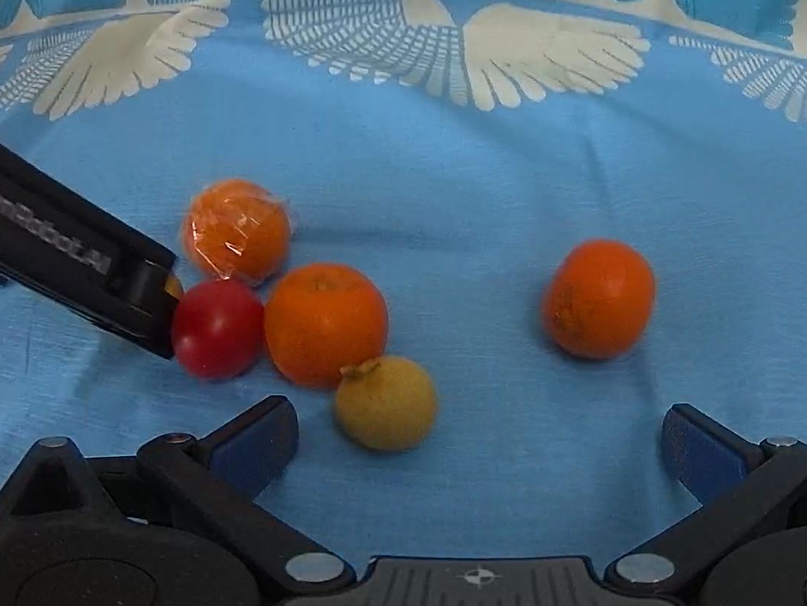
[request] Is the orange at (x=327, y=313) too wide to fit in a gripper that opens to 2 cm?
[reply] yes
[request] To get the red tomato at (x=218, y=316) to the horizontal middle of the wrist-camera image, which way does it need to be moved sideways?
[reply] right
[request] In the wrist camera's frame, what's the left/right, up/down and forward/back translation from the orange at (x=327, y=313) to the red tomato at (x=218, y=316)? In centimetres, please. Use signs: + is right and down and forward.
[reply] -3.2, 0.1, -0.3
